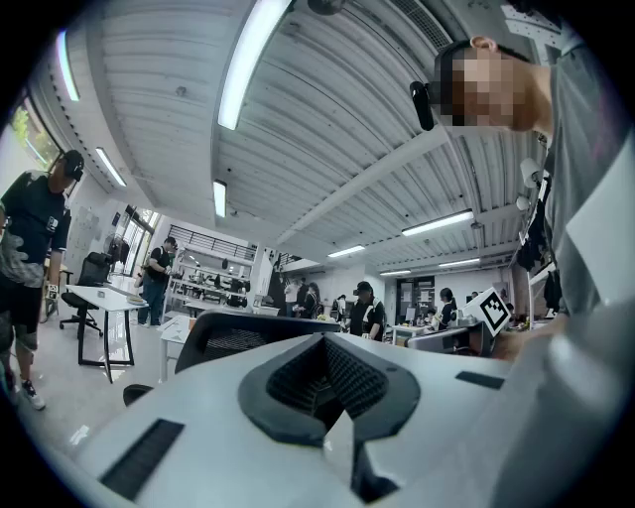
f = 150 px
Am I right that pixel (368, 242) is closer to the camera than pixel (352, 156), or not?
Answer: No
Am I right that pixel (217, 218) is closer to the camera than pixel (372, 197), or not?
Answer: No
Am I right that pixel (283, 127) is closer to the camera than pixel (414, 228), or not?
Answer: Yes
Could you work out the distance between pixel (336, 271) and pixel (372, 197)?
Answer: About 3.6 meters
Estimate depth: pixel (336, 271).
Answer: About 5.6 meters
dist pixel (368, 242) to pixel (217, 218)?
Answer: About 4.3 meters
